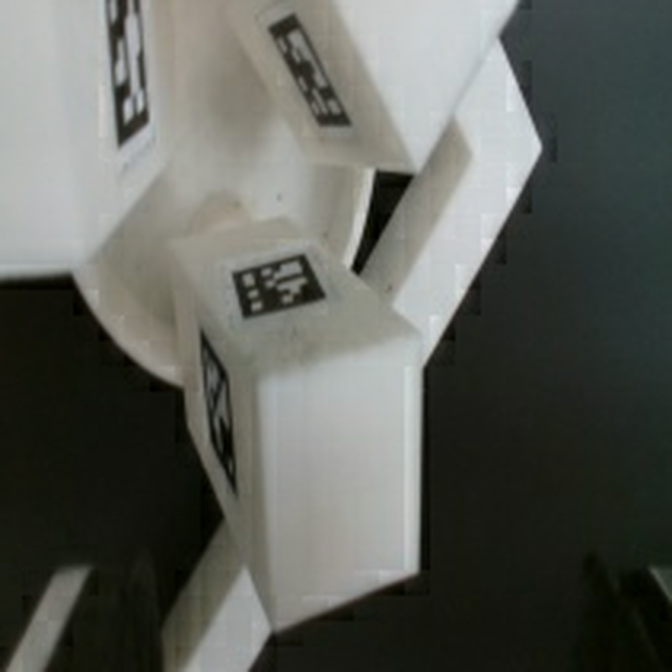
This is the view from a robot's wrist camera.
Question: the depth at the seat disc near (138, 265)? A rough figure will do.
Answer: The seat disc near (138, 265) sits about 172 millimetres away.

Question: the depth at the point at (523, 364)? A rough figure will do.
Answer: The point at (523, 364) sits about 238 millimetres away.

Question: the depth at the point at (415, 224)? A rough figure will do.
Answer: The point at (415, 224) sits about 188 millimetres away.

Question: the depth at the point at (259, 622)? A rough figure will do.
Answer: The point at (259, 622) sits about 193 millimetres away.

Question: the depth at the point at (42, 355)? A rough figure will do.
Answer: The point at (42, 355) sits about 183 millimetres away.

